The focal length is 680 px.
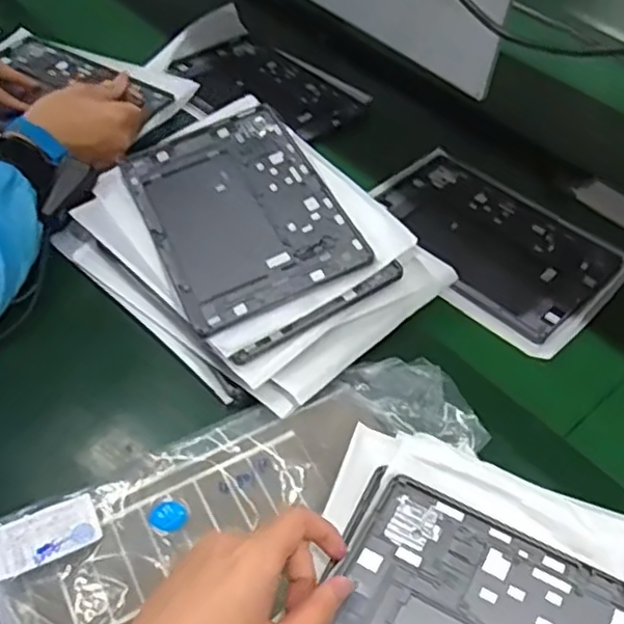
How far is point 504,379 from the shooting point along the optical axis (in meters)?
0.60

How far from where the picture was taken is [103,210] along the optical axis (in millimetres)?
687

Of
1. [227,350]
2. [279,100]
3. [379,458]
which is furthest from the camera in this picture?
[279,100]

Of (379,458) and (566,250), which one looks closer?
(379,458)

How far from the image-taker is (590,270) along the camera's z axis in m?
0.70

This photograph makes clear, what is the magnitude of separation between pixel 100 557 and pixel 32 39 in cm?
75.1

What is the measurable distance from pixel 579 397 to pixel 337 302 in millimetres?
232

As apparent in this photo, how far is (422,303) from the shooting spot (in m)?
0.62

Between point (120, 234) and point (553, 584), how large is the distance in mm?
479

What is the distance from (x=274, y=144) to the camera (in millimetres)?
706

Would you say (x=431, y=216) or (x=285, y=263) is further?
(x=431, y=216)

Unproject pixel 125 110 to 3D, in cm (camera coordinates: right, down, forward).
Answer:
(-18.7, -20.3, 72.6)

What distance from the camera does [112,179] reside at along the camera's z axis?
28.09 inches

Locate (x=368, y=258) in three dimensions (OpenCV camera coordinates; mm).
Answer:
(51, -46, 595)

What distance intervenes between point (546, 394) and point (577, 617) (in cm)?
25.0

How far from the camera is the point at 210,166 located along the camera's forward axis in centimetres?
70.1

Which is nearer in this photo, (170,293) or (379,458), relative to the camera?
(379,458)

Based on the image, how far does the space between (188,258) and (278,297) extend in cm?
10.2

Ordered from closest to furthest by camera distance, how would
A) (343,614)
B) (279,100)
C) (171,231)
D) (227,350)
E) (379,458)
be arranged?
(343,614) → (379,458) → (227,350) → (171,231) → (279,100)

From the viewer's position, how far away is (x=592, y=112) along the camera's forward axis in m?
1.19

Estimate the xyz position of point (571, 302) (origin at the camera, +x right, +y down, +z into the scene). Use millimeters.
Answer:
(266, -9, 671)

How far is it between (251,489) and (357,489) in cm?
11.9

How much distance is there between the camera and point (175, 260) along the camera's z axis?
2.070 ft
